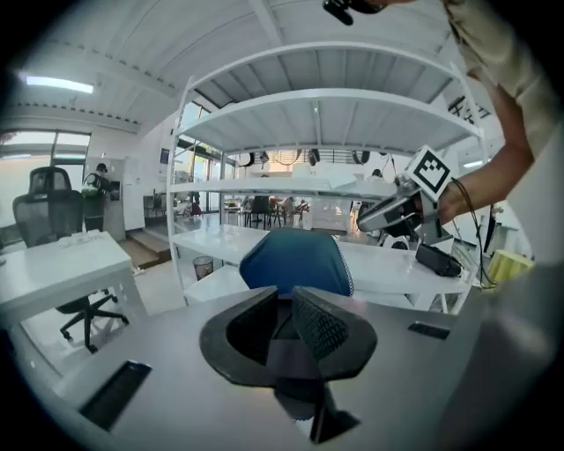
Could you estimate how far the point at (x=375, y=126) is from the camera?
61 centimeters

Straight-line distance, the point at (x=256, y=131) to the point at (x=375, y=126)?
80 centimeters

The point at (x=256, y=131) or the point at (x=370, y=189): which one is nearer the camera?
The point at (x=370, y=189)

